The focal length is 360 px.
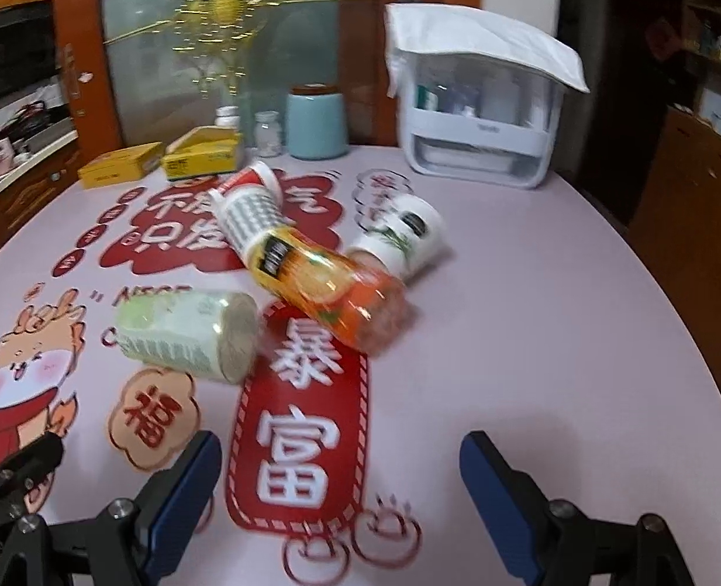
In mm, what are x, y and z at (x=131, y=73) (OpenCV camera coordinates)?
(-506, -529, 583)

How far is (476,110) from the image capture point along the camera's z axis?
513 mm

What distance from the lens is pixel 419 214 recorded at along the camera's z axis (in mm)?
334

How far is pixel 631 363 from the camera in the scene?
28.9cm

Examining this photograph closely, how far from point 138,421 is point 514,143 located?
2.017 feet

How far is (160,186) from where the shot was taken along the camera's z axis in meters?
0.560

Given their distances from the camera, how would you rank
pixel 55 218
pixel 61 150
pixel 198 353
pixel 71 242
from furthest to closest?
pixel 61 150
pixel 55 218
pixel 71 242
pixel 198 353

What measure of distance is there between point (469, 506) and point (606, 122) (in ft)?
9.356

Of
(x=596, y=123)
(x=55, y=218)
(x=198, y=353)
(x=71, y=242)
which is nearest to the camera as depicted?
(x=198, y=353)

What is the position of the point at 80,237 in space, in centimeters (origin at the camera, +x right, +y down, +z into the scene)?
(-44.3, -10.7, 44.1)

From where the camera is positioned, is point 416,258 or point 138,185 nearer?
point 416,258

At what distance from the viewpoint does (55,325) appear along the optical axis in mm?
295

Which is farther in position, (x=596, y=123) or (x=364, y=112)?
(x=596, y=123)

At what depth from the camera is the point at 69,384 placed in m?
0.240

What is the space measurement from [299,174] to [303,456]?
473mm

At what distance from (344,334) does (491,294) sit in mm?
179

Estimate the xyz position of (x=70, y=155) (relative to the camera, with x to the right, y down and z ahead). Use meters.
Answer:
(-1.432, -0.760, 1.268)

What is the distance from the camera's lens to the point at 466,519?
0.186 m

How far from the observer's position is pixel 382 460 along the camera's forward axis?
217 millimetres

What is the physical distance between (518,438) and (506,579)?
10.5 centimetres

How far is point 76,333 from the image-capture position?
0.288 m

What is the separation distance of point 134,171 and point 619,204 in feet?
8.504
